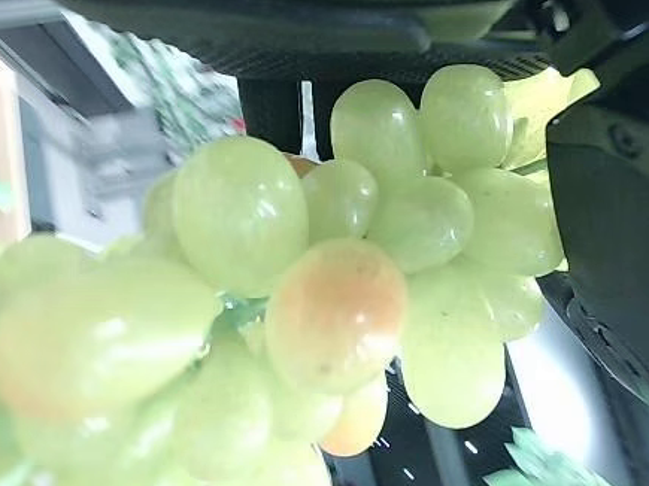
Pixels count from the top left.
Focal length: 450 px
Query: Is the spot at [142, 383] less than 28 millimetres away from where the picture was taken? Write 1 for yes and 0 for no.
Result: 0
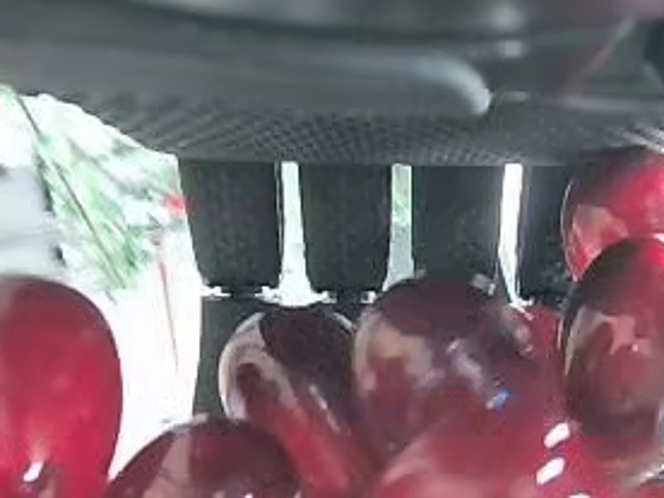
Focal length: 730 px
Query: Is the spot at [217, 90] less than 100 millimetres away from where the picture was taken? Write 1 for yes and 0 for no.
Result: 1
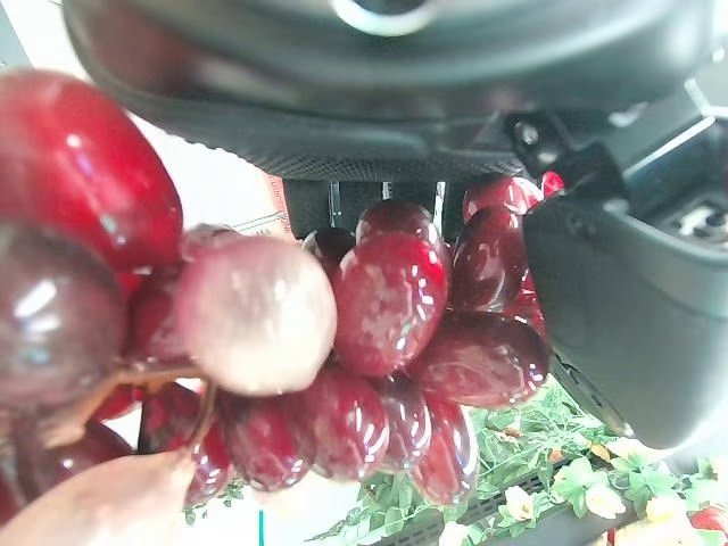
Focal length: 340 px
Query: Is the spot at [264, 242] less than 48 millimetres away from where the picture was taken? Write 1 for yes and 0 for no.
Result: 0
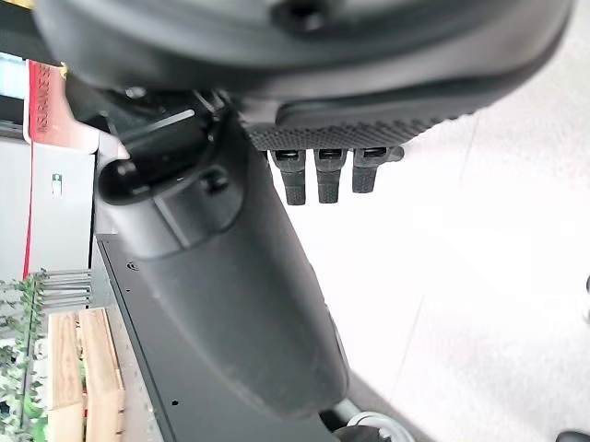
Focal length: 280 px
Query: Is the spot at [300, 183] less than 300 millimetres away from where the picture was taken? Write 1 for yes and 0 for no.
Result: 1
